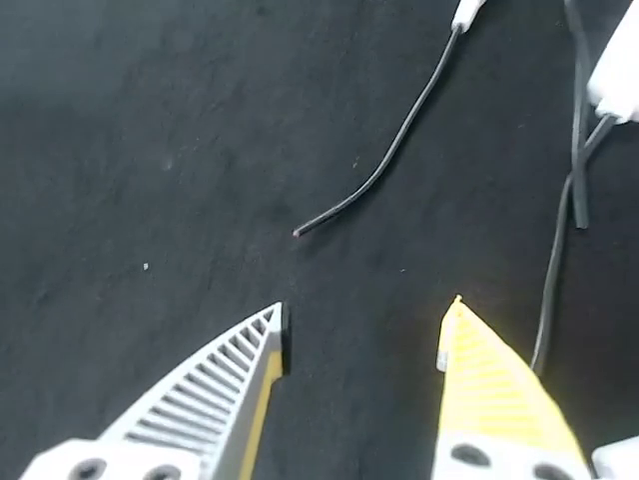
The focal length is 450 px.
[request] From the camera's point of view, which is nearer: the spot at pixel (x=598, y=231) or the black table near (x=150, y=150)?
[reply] It looks like the spot at pixel (x=598, y=231) is nearer.
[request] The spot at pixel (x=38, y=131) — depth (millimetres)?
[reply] About 240 millimetres from the camera.
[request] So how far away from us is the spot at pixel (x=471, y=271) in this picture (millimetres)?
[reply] About 181 millimetres.
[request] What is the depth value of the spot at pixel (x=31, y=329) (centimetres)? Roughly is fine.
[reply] It's about 20 centimetres away.
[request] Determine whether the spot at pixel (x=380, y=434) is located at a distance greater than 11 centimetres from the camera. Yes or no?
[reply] Yes.
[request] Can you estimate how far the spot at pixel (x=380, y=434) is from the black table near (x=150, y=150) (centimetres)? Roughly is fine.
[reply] They're about 17 centimetres apart.
